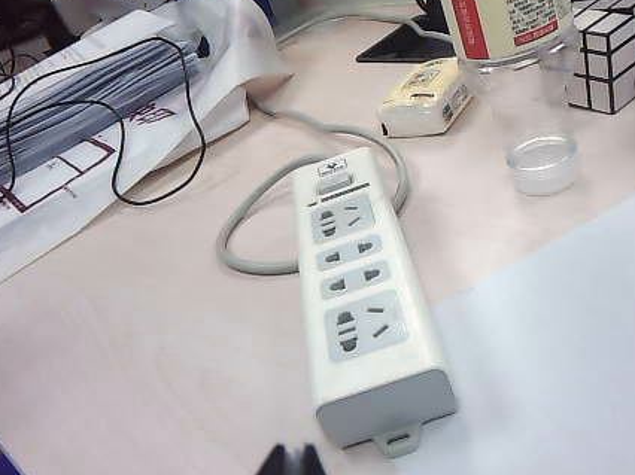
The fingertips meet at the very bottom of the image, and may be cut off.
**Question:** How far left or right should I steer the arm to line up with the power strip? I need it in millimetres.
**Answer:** right by 8 mm

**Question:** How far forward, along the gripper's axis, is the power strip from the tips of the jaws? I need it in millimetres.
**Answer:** 175 mm

